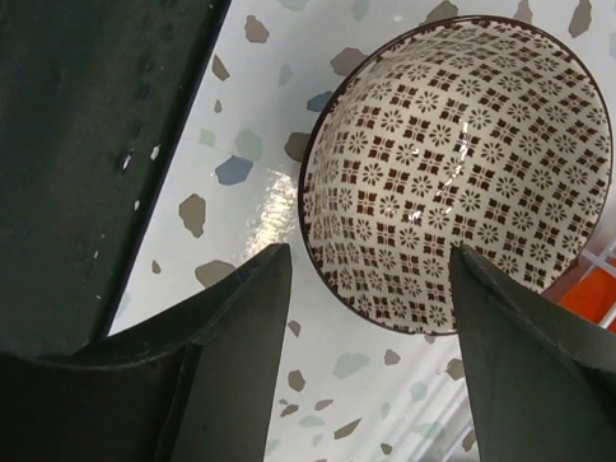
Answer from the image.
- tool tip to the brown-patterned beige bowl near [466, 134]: 3.7 in.
